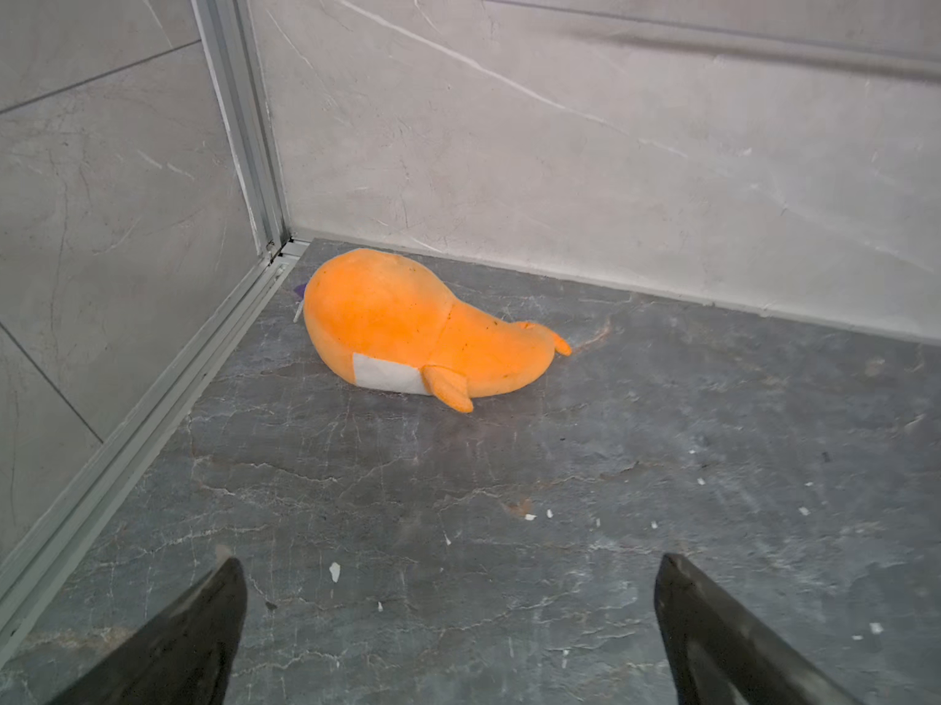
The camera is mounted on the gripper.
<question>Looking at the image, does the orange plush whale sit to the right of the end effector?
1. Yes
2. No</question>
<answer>2.</answer>
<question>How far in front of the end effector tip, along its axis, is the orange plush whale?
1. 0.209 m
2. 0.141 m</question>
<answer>1.</answer>
